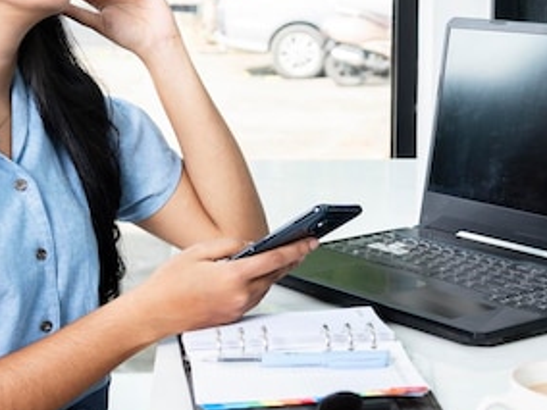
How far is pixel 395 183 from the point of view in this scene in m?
2.29

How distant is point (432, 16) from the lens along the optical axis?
7.94 ft

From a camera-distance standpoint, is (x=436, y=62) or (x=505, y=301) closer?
(x=505, y=301)

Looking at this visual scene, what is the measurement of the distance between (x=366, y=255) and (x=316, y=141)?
1769mm

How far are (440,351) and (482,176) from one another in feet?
1.24

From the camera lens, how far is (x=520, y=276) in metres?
1.43

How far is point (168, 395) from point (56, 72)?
512 mm

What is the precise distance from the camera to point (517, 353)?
1237 millimetres

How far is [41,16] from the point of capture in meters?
1.40

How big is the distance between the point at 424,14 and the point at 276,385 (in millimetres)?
1496

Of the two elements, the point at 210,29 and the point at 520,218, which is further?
the point at 210,29

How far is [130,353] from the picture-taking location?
1241 millimetres

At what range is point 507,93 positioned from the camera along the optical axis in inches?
60.6

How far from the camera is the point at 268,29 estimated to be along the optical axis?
3242 millimetres

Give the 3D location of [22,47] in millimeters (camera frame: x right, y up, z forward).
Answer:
(-285, 179, 1510)

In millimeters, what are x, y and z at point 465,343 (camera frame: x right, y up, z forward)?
(178, -129, 1258)

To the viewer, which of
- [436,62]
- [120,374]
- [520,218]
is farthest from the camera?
[120,374]

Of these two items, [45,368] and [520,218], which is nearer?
[45,368]

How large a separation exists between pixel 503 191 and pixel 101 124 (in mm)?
467

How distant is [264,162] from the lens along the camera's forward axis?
2.67 m

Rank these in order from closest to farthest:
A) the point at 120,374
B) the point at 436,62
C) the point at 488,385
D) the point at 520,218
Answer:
the point at 488,385 < the point at 520,218 < the point at 436,62 < the point at 120,374

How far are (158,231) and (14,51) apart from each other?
12.3 inches

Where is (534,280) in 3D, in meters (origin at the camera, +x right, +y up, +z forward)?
(0.27, -0.08, 1.42)
